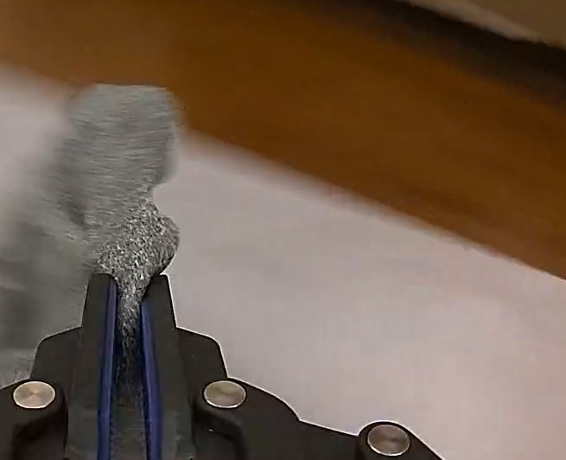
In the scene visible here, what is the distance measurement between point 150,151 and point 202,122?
98.5 cm

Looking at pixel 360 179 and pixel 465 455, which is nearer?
pixel 465 455

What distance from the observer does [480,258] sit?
0.39 metres

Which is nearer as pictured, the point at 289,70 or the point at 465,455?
the point at 465,455

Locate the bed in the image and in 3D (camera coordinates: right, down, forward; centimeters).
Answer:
(471, 345), at (13.3, 8.1, 34.6)

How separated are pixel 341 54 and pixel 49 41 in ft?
2.46

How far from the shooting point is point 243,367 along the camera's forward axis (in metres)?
0.31

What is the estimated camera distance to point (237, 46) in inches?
49.73

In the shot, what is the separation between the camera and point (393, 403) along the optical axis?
0.32 meters

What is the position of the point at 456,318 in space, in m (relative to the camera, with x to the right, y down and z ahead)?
(0.124, 0.063, 0.355)

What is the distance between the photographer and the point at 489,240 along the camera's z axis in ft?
3.62

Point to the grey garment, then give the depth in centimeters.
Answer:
(125, 172), 15.5 centimeters

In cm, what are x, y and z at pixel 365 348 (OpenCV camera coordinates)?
(5.4, 7.5, 32.9)

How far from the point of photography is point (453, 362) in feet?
1.10

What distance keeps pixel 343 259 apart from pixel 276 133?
2.659 feet

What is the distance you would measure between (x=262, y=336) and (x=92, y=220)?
19.0 centimetres

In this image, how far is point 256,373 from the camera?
0.31 metres

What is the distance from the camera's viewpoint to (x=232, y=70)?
121.6 centimetres

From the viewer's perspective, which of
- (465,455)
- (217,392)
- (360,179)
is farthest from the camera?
(360,179)
